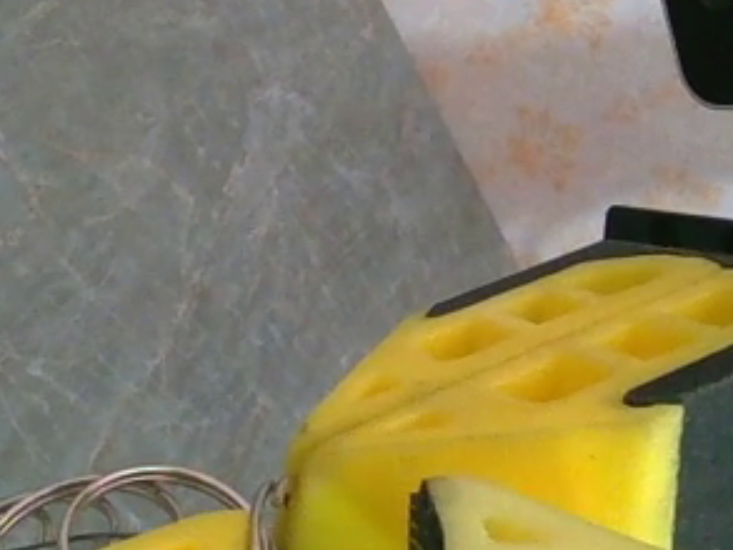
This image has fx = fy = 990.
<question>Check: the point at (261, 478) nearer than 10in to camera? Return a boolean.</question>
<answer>false</answer>
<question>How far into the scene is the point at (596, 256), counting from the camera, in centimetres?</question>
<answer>14.7cm, roughly.</answer>
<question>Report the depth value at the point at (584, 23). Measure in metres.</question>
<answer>It's 0.601m away.</answer>
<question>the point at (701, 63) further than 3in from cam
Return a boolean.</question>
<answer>true</answer>
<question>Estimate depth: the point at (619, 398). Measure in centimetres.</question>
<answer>It's 9.9cm away.</answer>
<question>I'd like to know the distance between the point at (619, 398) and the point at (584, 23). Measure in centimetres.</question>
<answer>That's roughly 54.1cm.</answer>
